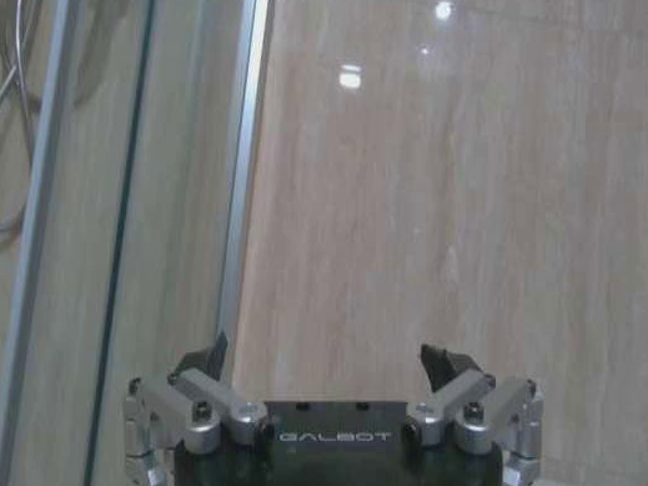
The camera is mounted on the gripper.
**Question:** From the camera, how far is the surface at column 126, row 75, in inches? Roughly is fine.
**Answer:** 13

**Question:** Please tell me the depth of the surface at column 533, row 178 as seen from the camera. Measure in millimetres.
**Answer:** 713

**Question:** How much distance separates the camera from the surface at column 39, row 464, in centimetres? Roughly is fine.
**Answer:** 28

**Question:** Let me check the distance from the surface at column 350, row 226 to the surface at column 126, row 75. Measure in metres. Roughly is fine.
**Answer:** 0.44

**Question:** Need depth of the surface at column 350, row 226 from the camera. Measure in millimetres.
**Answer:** 706

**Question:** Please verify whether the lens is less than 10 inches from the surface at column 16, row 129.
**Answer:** no

